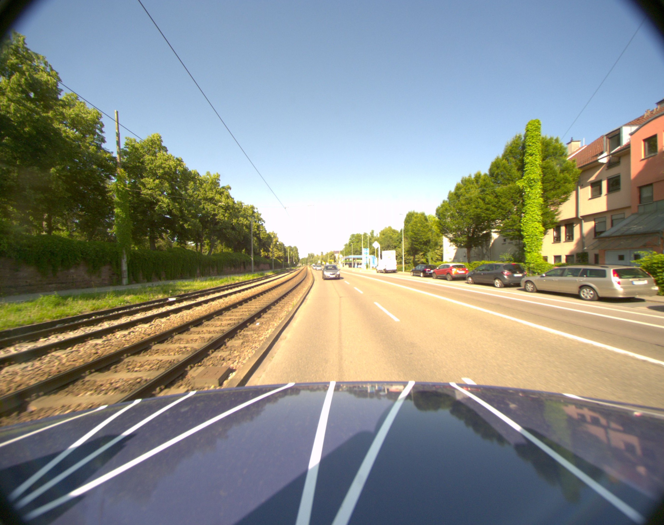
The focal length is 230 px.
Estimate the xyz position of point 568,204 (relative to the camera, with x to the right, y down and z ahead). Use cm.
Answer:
(1965, -501, 1949)

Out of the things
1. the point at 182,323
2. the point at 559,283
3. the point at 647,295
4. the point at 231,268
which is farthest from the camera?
the point at 231,268

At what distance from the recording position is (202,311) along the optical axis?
29.1 feet

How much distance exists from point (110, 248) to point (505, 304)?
23324mm

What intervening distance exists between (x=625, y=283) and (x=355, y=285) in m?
12.7

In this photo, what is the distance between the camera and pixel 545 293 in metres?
11.9

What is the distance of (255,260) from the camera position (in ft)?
153

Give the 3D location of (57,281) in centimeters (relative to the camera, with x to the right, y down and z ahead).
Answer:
(-1554, 93, 1313)

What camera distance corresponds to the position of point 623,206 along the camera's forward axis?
51.1ft

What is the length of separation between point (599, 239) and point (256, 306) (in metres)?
20.7

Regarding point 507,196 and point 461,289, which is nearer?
point 461,289

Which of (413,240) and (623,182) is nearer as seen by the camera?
(623,182)

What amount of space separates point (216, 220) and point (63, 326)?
3471cm

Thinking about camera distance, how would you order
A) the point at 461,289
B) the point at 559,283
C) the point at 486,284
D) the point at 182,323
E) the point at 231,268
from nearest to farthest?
the point at 182,323
the point at 559,283
the point at 461,289
the point at 486,284
the point at 231,268

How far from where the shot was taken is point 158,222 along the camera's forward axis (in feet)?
85.5

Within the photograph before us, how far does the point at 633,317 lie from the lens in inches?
296

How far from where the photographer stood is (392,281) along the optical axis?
2151cm

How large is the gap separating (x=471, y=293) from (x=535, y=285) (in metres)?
3.08

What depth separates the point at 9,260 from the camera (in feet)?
36.7

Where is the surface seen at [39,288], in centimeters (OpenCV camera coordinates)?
(-1555, 123, 1233)

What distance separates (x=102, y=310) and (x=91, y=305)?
626 mm

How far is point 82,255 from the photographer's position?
561 inches

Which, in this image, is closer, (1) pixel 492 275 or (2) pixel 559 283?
(2) pixel 559 283
